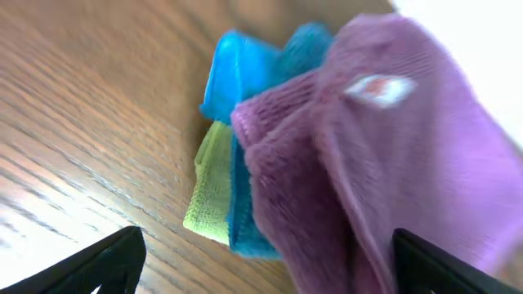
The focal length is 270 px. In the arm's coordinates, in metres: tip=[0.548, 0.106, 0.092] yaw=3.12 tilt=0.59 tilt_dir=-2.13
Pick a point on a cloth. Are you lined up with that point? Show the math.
Cloth: at (207, 211)
Where the gripper would land: (235, 217)
Error right in the picture ≈ -0.010 m
Error up in the picture ≈ -0.001 m
Picture right, in the arm's axes = (cos(yaw), sin(yaw)) = (cos(3.12), sin(3.12)) = (-1.000, 0.022)
Picture up, in the arm's axes = (-sin(yaw), cos(yaw)) = (-0.022, -1.000)
Move = error right · picture right + error up · picture up = -0.010 · (-1.000, 0.022) + (-0.001) · (-0.022, -1.000) = (0.010, 0.001) m
Goal = tip + move = (0.548, 0.106) + (0.010, 0.001) = (0.558, 0.107) m
Distance to move = √(0.010² + 0.001²) = 0.010 m
Lined up (within 0.02 m)? 0.010 < 0.02, so yes
